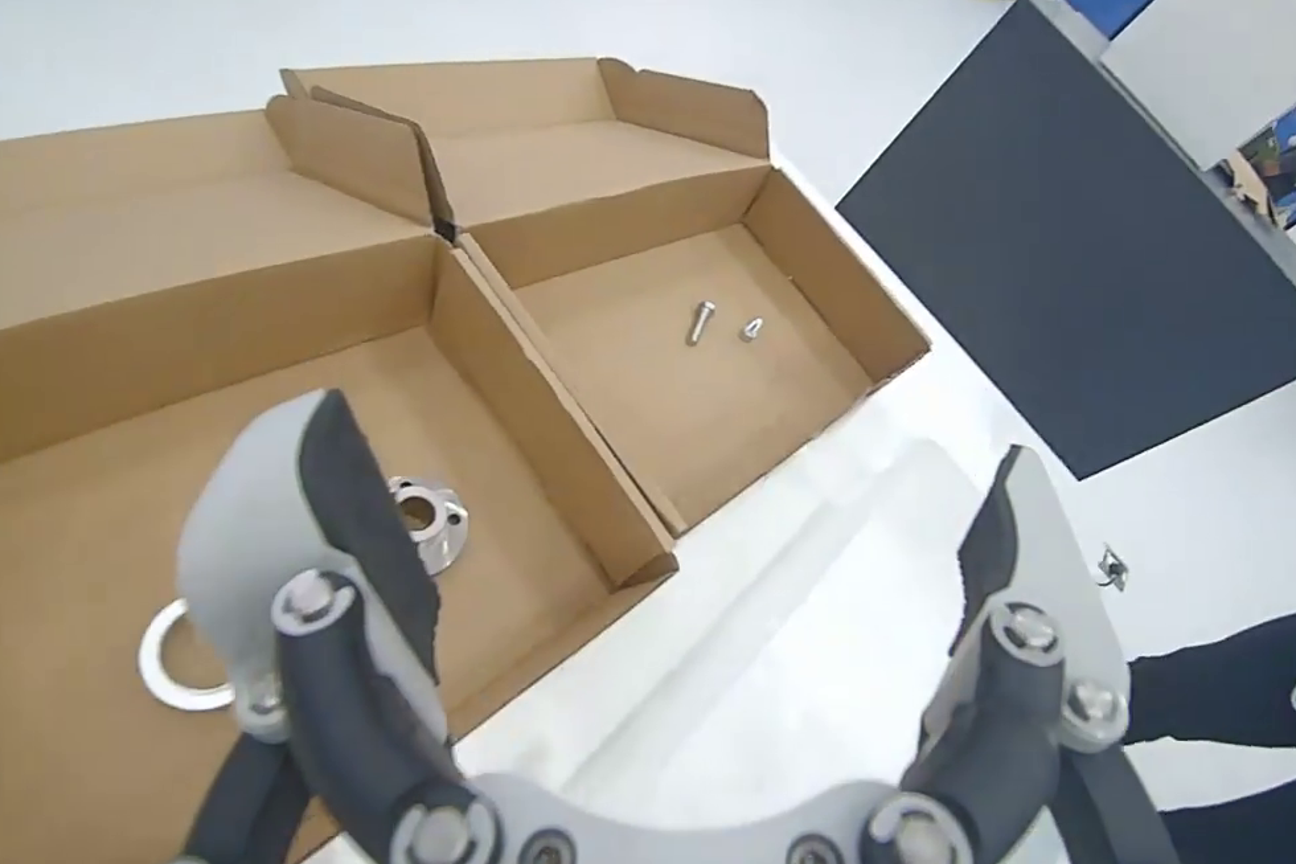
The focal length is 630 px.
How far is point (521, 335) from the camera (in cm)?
34.0
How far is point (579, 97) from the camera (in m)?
0.628
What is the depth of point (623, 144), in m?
0.561
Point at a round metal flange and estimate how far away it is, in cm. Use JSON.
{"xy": [433, 512], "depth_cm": 31.7}
